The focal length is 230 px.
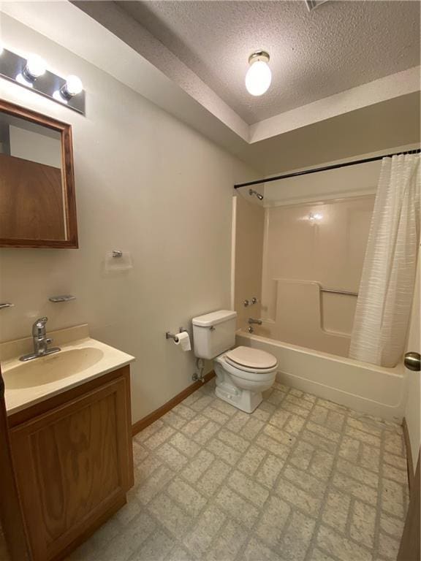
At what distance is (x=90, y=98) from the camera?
1254 mm

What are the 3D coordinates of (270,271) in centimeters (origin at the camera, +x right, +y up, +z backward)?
(79, 12, -301)

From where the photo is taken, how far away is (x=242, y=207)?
97.4 inches

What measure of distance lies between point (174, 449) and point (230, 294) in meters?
1.46

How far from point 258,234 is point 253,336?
1.27m

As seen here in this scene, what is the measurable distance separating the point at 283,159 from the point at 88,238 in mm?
2161

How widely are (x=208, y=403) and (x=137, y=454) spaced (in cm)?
67

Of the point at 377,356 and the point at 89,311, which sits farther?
the point at 377,356

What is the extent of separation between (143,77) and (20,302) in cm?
142

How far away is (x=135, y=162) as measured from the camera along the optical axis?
1483 millimetres

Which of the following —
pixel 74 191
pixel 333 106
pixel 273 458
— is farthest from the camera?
pixel 333 106

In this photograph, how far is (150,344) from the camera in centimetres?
167

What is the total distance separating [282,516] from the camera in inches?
43.9

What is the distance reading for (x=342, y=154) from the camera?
2.34 meters

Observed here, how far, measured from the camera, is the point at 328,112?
67.3 inches

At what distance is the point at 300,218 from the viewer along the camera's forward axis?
2.74 m

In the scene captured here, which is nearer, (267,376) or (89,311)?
(89,311)

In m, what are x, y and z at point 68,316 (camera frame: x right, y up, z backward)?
(-0.77, -0.20, -1.24)

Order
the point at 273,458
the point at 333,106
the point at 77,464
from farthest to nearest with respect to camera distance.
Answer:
the point at 333,106, the point at 273,458, the point at 77,464

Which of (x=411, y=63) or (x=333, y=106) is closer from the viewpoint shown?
(x=411, y=63)

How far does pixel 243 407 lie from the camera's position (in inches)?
72.6

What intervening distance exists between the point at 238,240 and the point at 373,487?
209 centimetres

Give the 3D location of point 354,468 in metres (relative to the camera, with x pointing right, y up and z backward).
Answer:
(0.86, -1.12, -1.36)
